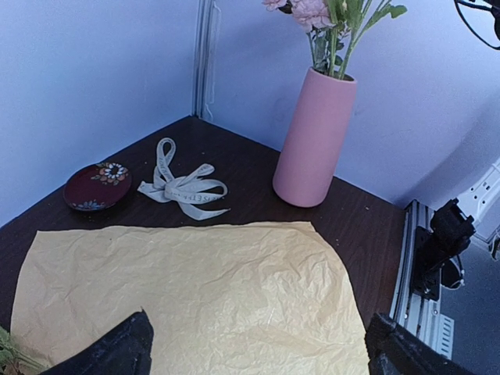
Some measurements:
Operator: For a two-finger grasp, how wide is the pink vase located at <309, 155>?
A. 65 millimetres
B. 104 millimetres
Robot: B.
